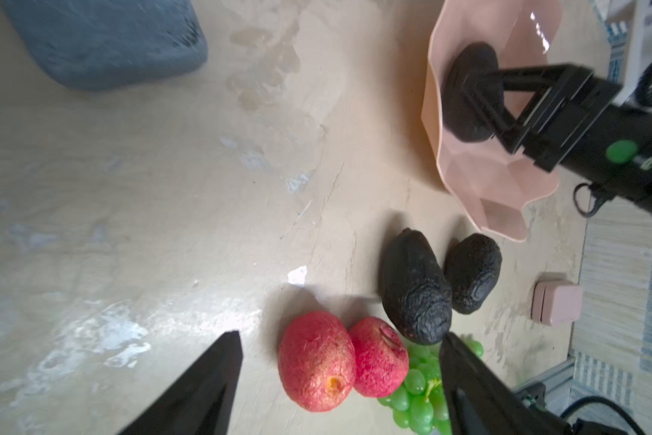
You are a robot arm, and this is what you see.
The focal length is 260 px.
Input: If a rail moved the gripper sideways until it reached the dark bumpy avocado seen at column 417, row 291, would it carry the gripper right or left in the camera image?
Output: right
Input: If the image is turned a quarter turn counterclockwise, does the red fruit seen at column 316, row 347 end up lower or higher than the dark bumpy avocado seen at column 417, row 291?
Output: lower
